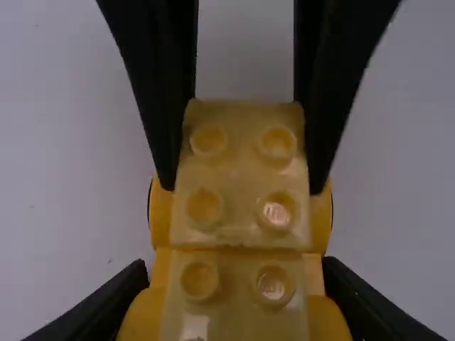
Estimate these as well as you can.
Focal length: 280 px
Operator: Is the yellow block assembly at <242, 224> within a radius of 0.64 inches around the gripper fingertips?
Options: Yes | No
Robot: No
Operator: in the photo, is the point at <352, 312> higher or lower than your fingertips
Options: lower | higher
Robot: lower
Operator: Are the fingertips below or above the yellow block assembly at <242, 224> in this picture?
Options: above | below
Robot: below
